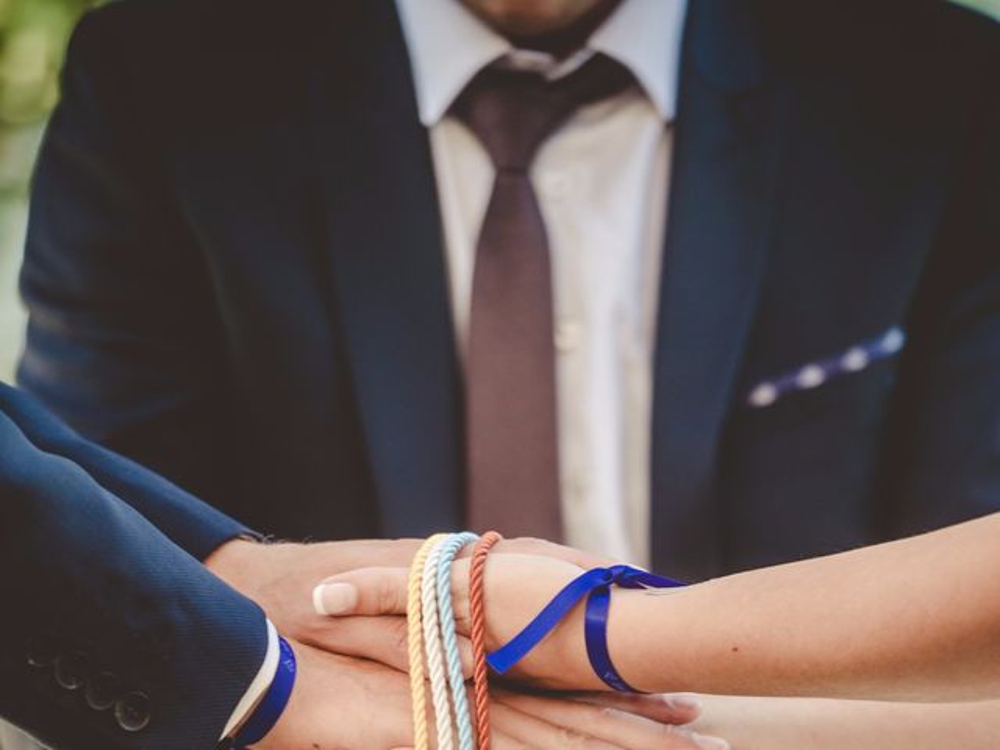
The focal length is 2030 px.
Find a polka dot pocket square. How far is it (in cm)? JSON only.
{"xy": [827, 369], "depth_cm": 115.2}
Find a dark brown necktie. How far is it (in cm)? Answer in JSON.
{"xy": [517, 299], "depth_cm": 111.2}
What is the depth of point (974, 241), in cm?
116.3
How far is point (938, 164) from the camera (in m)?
1.15
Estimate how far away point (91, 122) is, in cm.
115.6
